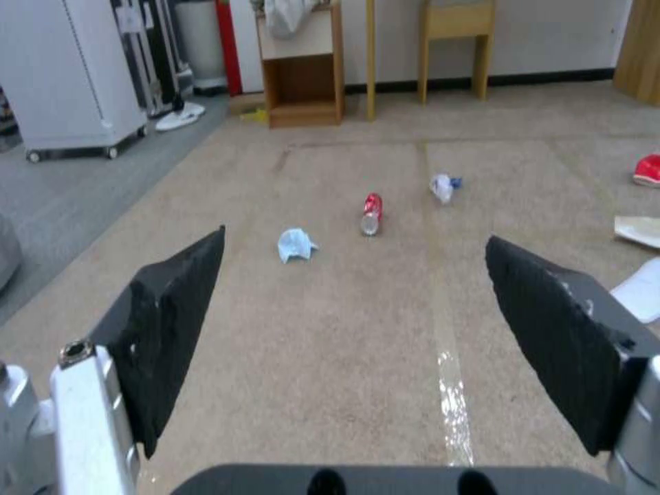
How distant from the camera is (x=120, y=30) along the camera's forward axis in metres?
1.977

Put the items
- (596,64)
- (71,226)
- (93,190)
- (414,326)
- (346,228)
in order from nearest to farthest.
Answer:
(414,326) → (346,228) → (71,226) → (93,190) → (596,64)

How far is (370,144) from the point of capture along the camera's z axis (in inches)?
60.82

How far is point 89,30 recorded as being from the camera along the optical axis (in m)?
1.571

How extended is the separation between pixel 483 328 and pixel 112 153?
1844 millimetres

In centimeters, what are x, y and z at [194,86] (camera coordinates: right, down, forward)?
(-103.5, -92.0, 254.8)

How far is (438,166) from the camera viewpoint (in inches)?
51.82

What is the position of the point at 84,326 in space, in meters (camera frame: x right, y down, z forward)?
(-0.626, 0.154, 0.848)

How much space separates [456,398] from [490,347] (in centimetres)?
13.6

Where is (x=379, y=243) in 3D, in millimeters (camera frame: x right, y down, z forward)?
(146, -7, 994)

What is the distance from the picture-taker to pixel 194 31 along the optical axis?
2330 mm

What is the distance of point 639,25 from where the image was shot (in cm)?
164.7

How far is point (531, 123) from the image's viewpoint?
154.2 cm

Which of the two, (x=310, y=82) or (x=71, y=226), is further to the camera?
(x=310, y=82)

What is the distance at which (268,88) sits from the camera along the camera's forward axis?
177.7 cm

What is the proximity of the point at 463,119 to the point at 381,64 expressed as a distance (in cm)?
67.2

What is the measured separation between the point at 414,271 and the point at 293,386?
40.4 centimetres

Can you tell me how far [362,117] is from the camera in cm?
182.4

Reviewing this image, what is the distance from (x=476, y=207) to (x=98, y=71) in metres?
1.783

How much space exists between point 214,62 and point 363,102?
1166 millimetres

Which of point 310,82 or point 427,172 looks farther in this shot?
point 310,82

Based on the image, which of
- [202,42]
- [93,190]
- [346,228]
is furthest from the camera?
[202,42]

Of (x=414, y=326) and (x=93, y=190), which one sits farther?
(x=93, y=190)
